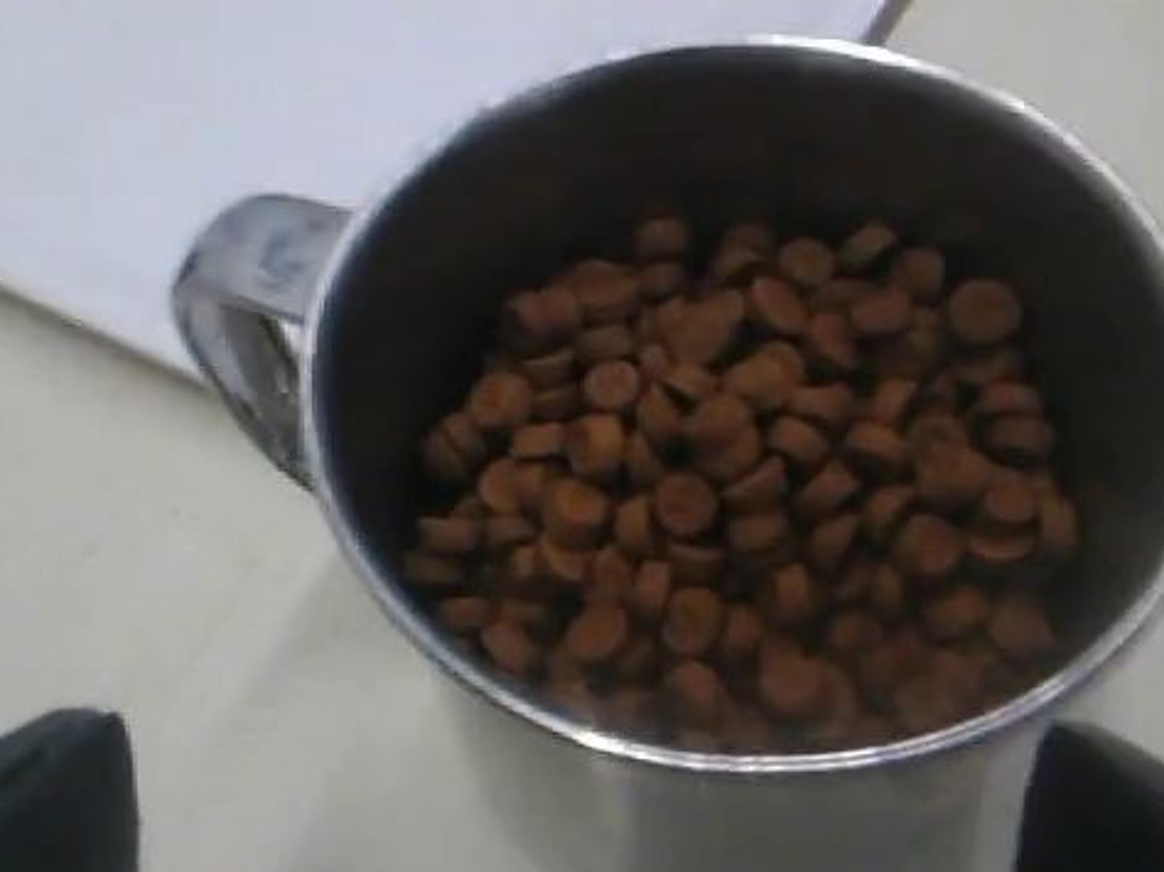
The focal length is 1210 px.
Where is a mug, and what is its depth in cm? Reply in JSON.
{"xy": [818, 136], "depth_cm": 14.6}
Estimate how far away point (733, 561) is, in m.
0.138
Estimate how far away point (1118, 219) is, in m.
0.123
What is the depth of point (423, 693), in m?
0.182
